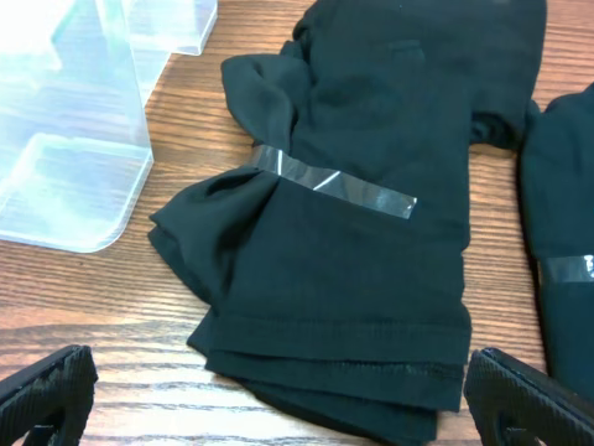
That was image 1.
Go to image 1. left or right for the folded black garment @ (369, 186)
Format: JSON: {"result": "right"}
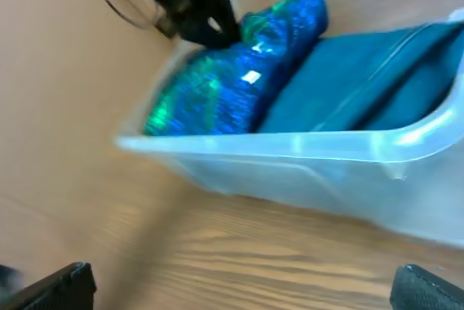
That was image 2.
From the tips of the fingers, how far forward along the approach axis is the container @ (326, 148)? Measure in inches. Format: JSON {"result_in": 2.5}
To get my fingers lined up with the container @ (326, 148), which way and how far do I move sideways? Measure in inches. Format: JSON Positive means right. {"right_in": 1.5}
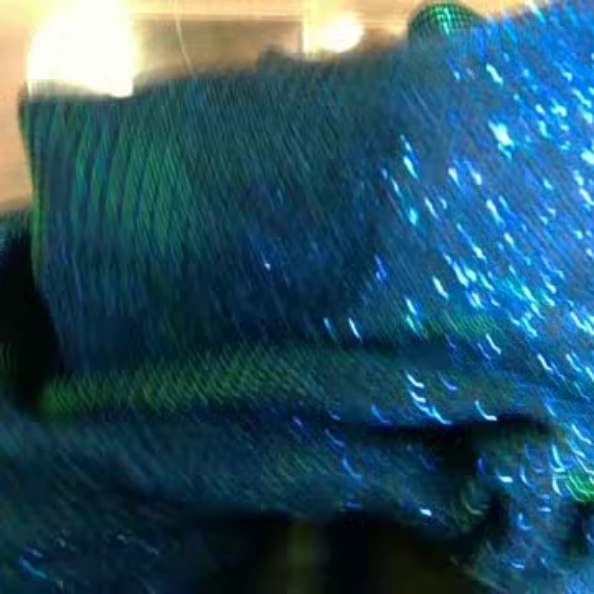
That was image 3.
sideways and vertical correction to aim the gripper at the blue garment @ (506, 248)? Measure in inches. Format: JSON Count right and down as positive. {"right_in": 1.0, "down_in": -1.7}
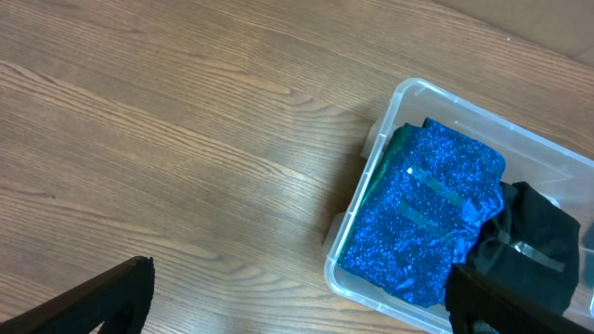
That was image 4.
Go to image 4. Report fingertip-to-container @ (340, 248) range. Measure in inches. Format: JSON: {"result_in": 10.3}
